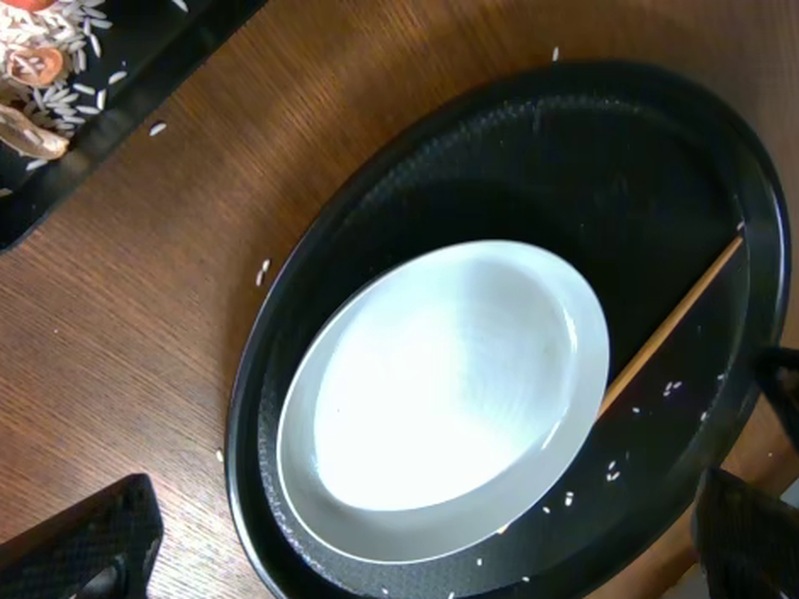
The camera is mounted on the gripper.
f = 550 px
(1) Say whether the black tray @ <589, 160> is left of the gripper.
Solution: No.
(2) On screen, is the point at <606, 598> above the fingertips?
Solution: No.
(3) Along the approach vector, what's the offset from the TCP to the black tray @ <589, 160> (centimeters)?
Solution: 21.0
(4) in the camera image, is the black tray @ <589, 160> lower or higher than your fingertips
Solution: Higher.
